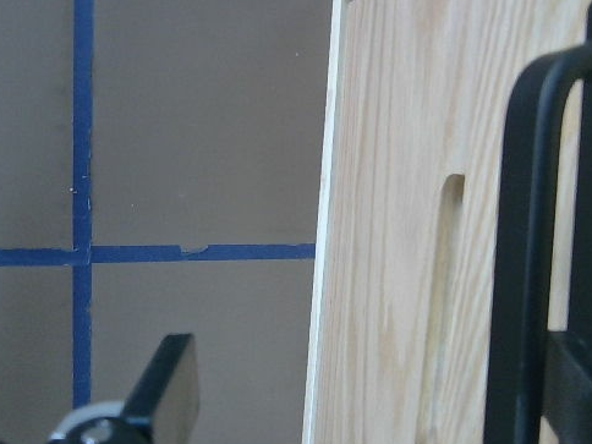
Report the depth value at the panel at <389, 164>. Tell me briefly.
From where the picture was taken, the panel at <389, 164> is about 26.7 cm away.
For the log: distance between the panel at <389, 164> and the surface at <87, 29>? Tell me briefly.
As the crow flies, the panel at <389, 164> to the surface at <87, 29> is 17.7 cm.
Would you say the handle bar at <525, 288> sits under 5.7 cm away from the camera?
no
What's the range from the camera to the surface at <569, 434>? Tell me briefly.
The surface at <569, 434> is at a depth of 12.4 cm.
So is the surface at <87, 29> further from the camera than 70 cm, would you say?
no
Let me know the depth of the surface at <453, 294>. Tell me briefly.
In camera coordinates, the surface at <453, 294> has a depth of 21.9 cm.
